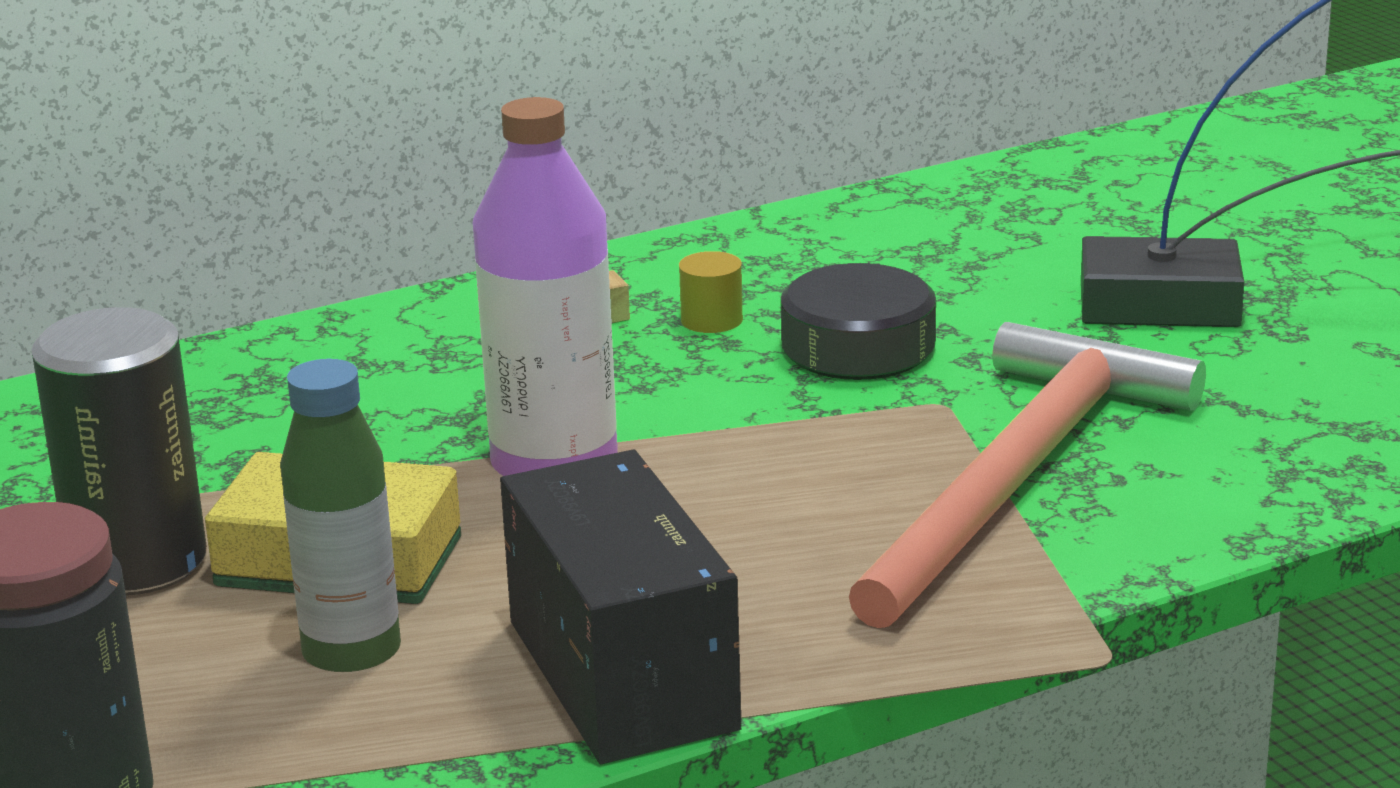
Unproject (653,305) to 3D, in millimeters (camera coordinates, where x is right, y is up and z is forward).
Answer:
(-27, 51, 1477)

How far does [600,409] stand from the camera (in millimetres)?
1281

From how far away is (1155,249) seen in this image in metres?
1.439

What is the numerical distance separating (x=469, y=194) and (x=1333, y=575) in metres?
0.705

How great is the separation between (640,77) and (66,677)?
0.840m

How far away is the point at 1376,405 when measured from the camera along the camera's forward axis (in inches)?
52.70

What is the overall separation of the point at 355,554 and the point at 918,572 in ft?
0.832

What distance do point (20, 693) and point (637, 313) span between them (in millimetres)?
554

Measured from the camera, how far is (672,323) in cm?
145.4

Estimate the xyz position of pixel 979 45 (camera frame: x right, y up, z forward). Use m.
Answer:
(0.203, 0.253, 1.861)

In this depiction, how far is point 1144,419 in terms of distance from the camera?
1332 mm

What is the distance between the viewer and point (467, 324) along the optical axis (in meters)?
1.461

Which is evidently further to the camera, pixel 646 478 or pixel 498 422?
pixel 498 422

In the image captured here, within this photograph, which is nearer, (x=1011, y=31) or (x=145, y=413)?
(x=145, y=413)

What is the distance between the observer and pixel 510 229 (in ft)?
4.033

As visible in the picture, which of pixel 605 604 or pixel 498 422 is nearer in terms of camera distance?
pixel 605 604

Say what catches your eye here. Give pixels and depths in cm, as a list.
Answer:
- hammer (1020, 449): 125.6 cm
- bottle (543, 300): 124.0 cm

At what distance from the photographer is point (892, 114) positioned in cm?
184.8
